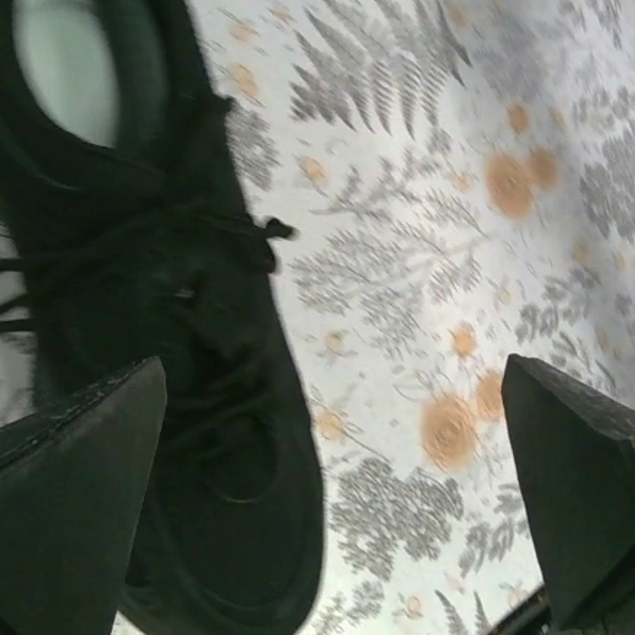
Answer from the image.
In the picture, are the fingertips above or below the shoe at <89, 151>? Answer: The fingertips appear below the shoe at <89, 151> in the picture.
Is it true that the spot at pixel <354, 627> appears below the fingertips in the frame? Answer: Yes.
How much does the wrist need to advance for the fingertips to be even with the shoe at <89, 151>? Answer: About 7.4 centimetres.
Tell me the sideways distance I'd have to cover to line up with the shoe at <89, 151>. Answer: Something like 7.6 centimetres to the left.
